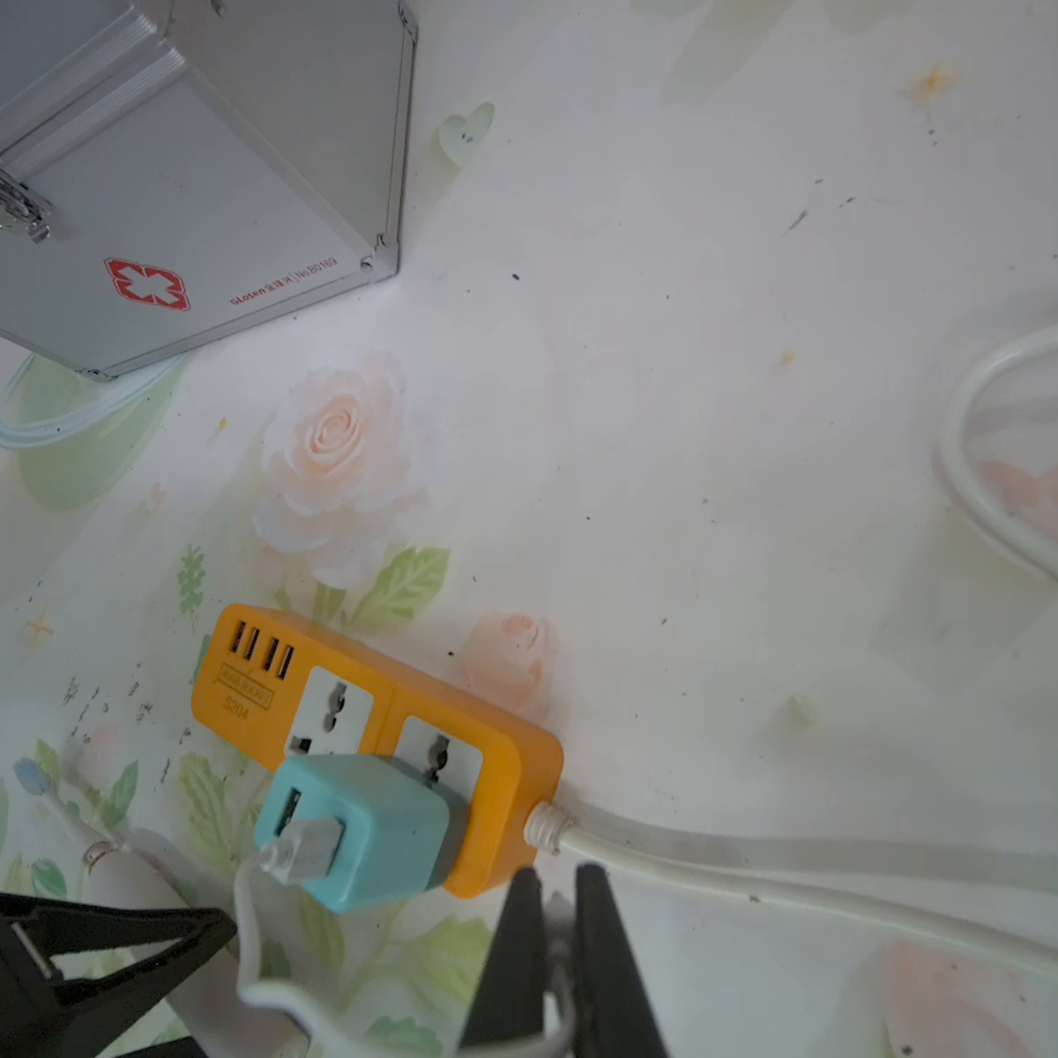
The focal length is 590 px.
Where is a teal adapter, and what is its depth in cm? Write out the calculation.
Pixel: (398, 821)
Edges: (273, 780), (439, 883)
Apparent size = sqrt((439 - 273)^2 + (883 - 780)^2) = 195 px
True size ≈ 5.7 cm
Distance = focal length * true size / apparent size = 590 * 5.7 / 195 = 17.2 cm
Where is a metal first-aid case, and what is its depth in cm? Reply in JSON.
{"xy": [116, 174], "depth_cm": 25.2}
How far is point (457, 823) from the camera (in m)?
0.187
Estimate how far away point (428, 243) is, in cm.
30.3
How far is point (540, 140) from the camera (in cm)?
28.7
